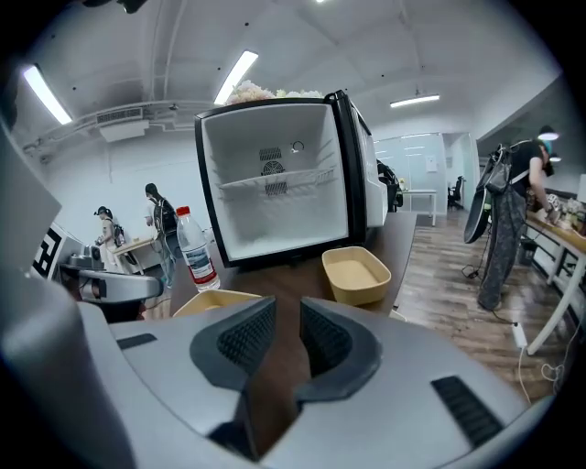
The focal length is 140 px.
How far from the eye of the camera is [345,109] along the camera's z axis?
0.302 metres

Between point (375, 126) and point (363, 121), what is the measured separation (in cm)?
462.8

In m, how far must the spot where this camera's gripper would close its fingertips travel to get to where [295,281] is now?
0.235

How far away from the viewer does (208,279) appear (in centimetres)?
30.6

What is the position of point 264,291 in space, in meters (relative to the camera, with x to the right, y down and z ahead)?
(-0.064, 0.143, 0.306)

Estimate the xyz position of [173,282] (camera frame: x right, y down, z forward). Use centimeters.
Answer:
(-40.2, 17.6, 37.0)

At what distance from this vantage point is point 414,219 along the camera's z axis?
0.620 m

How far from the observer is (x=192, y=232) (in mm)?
280

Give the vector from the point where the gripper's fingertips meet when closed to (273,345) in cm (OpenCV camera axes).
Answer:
(-2.0, 12.1, 6.6)

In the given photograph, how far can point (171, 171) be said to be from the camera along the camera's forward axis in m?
2.273

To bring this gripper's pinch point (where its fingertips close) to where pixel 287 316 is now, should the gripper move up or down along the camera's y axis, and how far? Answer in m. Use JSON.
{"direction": "down", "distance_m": 0.103}

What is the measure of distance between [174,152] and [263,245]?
351.0 cm

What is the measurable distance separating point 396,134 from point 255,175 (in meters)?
4.776

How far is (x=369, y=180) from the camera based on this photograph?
365 mm

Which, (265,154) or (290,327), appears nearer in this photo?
(290,327)

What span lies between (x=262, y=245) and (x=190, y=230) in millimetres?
230

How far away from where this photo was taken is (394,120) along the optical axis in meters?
2.800

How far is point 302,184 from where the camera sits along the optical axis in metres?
0.574

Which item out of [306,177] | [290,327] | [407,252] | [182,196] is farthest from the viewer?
[182,196]

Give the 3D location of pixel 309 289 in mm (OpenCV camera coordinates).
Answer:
(39, 130, 294)

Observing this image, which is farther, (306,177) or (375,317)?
(306,177)

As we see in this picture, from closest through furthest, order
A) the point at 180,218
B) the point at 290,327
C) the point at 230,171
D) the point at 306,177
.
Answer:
the point at 290,327
the point at 180,218
the point at 230,171
the point at 306,177

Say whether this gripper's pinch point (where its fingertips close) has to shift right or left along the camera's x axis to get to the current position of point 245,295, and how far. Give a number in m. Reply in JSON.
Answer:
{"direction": "left", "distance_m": 0.078}

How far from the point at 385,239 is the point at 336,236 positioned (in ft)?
0.702

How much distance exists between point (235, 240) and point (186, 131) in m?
3.697

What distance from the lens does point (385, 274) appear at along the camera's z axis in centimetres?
23.5

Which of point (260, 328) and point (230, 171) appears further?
point (230, 171)
